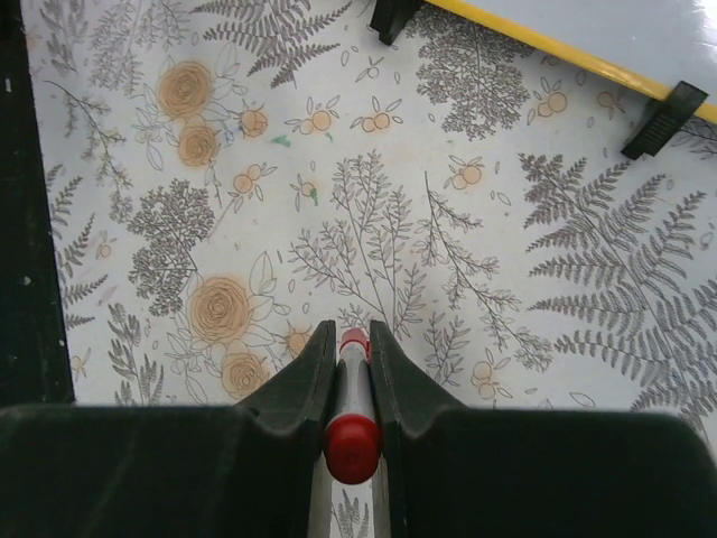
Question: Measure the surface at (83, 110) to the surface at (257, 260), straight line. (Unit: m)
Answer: 0.171 m

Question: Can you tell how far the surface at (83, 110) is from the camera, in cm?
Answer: 30.0 cm

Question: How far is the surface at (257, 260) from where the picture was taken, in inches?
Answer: 10.2 in

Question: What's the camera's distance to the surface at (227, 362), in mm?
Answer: 255 mm

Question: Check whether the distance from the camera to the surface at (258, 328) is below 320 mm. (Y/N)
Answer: Y

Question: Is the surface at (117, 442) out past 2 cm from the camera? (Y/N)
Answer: Y

